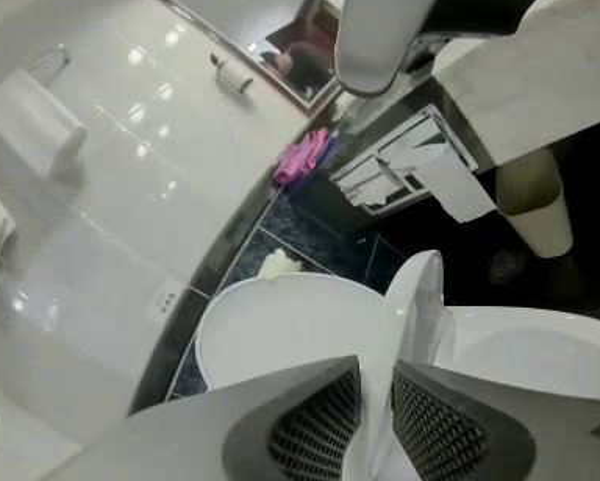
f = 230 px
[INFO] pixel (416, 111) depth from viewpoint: 341 millimetres
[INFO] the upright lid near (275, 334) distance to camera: 420 millimetres
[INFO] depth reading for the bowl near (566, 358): 206 millimetres
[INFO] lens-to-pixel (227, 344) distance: 395 millimetres
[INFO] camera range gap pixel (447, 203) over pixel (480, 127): 150 millimetres
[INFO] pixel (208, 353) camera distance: 380 millimetres
